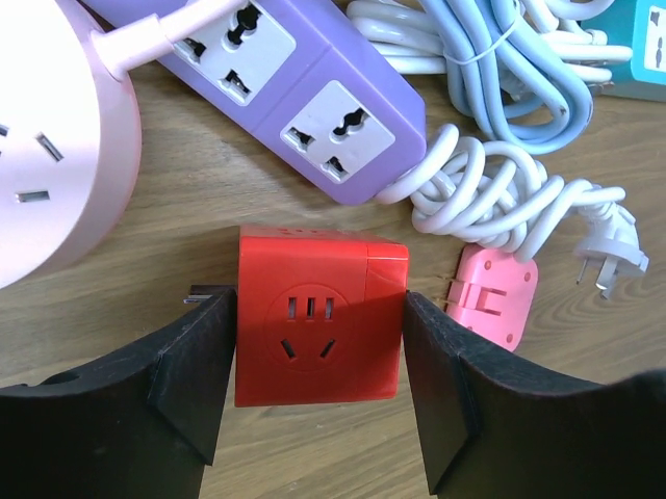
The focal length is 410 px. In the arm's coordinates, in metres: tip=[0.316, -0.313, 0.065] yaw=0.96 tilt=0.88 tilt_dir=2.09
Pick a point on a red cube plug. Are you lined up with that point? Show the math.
Red cube plug: at (323, 291)
Going straight down, the gripper lands at: (319, 299)
Error right in the picture ≈ -0.007 m
Error up in the picture ≈ 0.006 m
Picture right, in the arm's axes = (cos(yaw), sin(yaw)) = (cos(0.96), sin(0.96)) = (0.574, 0.819)
Picture up, in the arm's axes = (-sin(yaw), cos(yaw)) = (-0.819, 0.574)
Move = error right · picture right + error up · picture up = -0.007 · (0.574, 0.819) + 0.006 · (-0.819, 0.574) = (-0.009, -0.002) m
Goal = tip + move = (0.316, -0.313) + (-0.009, -0.002) = (0.307, -0.315) m
Length of the move = √((-0.009)² + (-0.002)²) = 0.009 m
Lined up (within 0.02 m)? 0.009 < 0.02, so yes
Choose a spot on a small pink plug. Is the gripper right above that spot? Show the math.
Small pink plug: at (491, 293)
Going straight down, the gripper lands at: (319, 299)
Error right in the picture ≈ 0.128 m
Error up in the picture ≈ -0.019 m
Picture right, in the arm's axes = (cos(yaw), sin(yaw)) = (cos(0.96), sin(0.96)) = (0.574, 0.819)
Picture up, in the arm's axes = (-sin(yaw), cos(yaw)) = (-0.819, 0.574)
Move = error right · picture right + error up · picture up = 0.128 · (0.574, 0.819) + (-0.019) · (-0.819, 0.574) = (0.089, 0.094) m
Goal = tip + move = (0.316, -0.313) + (0.089, 0.094) = (0.405, -0.219) m
Length of the move = √(0.089² + 0.094²) = 0.129 m
Lined up (within 0.02 m)? 0.129 ≥ 0.02, so no
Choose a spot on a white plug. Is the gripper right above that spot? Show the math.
White plug: at (611, 246)
Going straight down, the gripper lands at: (319, 299)
Error right in the picture ≈ 0.159 m
Error up in the picture ≈ 0.011 m
Picture right, in the arm's axes = (cos(yaw), sin(yaw)) = (cos(0.96), sin(0.96)) = (0.574, 0.819)
Picture up, in the arm's axes = (-sin(yaw), cos(yaw)) = (-0.819, 0.574)
Move = error right · picture right + error up · picture up = 0.159 · (0.574, 0.819) + 0.011 · (-0.819, 0.574) = (0.082, 0.137) m
Goal = tip + move = (0.316, -0.313) + (0.082, 0.137) = (0.398, -0.176) m
Length of the move = √(0.082² + 0.137²) = 0.160 m
Lined up (within 0.02 m)? 0.160 ≥ 0.02, so no
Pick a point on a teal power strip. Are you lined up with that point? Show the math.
Teal power strip: at (632, 23)
Going straight down, the gripper lands at: (319, 299)
Error right in the picture ≈ 0.198 m
Error up in the picture ≈ 0.134 m
Picture right, in the arm's axes = (cos(yaw), sin(yaw)) = (cos(0.96), sin(0.96)) = (0.574, 0.819)
Picture up, in the arm's axes = (-sin(yaw), cos(yaw)) = (-0.819, 0.574)
Move = error right · picture right + error up · picture up = 0.198 · (0.574, 0.819) + 0.134 · (-0.819, 0.574) = (0.004, 0.239) m
Goal = tip + move = (0.316, -0.313) + (0.004, 0.239) = (0.320, -0.074) m
Length of the move = √(0.004² + 0.239²) = 0.239 m
Lined up (within 0.02 m)? 0.239 ≥ 0.02, so no
